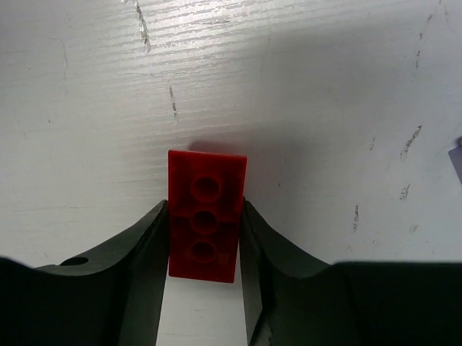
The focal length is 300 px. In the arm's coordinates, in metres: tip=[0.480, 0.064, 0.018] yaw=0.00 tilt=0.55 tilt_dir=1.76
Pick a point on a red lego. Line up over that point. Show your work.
Red lego: at (205, 191)
Spot straight below the gripper: (206, 207)
Error right in the picture: about 0.003 m
Error up in the picture: about 0.018 m
Picture right, in the arm's axes = (cos(yaw), sin(yaw)) = (cos(0.00), sin(0.00)) = (1.000, 0.000)
Picture up, in the arm's axes = (-sin(yaw), cos(yaw)) = (0.000, 1.000)
Move = error right * picture right + error up * picture up = 0.003 * (1.000, 0.000) + 0.018 * (0.000, 1.000) = (0.003, 0.018) m
Goal = tip + move = (0.480, 0.064) + (0.003, 0.018) = (0.483, 0.082) m
Distance to move = sqrt(0.003^2 + 0.018^2) = 0.018 m
Lined up before moving (within 0.02 m)? 0.018 < 0.02, so yes
